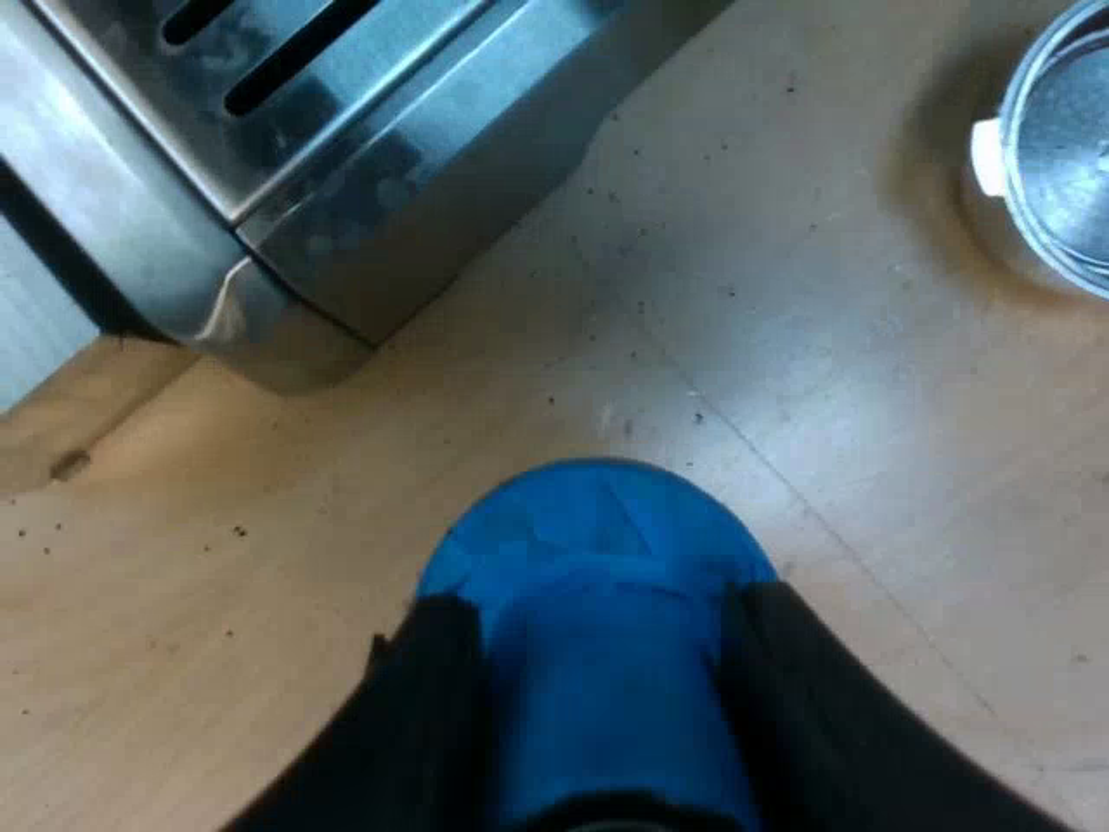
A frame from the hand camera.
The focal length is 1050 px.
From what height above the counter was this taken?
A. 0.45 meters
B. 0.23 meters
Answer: B. 0.23 meters
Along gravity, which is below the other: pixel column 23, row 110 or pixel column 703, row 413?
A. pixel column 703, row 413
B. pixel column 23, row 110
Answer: A. pixel column 703, row 413
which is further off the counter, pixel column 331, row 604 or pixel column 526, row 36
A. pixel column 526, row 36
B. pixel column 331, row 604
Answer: A. pixel column 526, row 36
